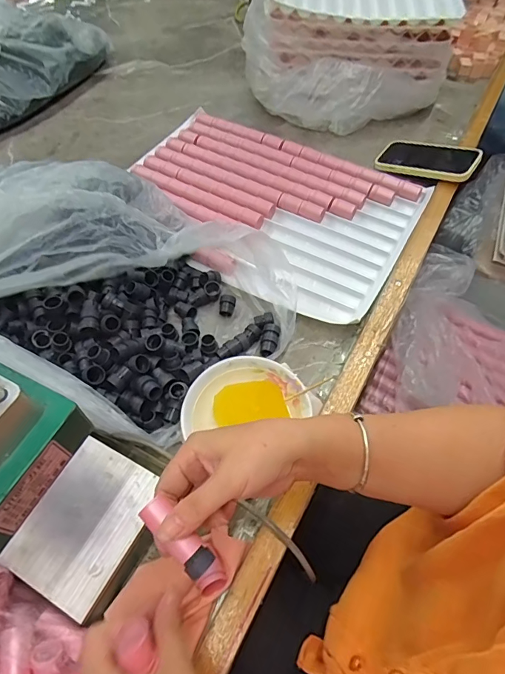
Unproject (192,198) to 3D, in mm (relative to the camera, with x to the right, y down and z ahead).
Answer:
(-92, -209, 640)

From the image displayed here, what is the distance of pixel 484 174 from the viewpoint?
1.000 metres

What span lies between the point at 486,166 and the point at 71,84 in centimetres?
94.0

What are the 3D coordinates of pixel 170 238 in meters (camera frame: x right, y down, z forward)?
(-0.092, -0.111, 0.474)

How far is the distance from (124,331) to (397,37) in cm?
66.6

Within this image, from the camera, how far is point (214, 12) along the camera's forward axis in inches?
46.03

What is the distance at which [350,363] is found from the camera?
48.2 cm

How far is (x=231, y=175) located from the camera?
0.666m

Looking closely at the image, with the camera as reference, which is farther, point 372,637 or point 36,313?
point 36,313

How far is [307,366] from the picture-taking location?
506 millimetres

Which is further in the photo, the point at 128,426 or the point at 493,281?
the point at 493,281

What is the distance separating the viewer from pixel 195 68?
88.7cm

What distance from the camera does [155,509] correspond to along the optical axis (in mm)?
288

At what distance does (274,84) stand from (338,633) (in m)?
0.801

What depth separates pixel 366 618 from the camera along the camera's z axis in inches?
14.80

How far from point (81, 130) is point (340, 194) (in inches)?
19.71

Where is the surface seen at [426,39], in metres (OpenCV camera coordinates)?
(0.291, -0.498, 0.707)

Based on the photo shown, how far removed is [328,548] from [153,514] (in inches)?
11.23

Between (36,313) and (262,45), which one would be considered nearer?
(36,313)

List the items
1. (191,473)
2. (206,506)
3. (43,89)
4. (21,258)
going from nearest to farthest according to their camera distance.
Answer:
(206,506), (191,473), (21,258), (43,89)

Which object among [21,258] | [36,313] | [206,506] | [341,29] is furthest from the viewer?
[341,29]

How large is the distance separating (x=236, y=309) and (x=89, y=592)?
34.0 centimetres

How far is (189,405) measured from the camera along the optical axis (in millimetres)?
451
